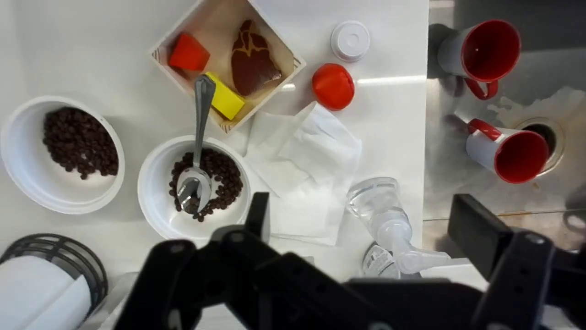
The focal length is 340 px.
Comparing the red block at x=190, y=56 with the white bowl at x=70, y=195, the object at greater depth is the white bowl.
